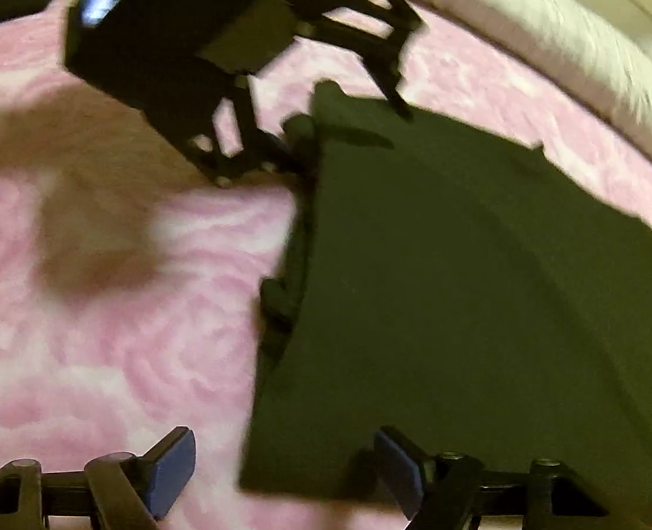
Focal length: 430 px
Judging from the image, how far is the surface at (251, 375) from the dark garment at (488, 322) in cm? 13.4
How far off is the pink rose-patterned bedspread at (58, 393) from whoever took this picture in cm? 14.4
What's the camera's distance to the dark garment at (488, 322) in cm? 23.0
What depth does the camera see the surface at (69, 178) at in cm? 20.6
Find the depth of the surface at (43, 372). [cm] 14.6
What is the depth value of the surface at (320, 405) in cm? 17.8
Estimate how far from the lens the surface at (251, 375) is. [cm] 17.9
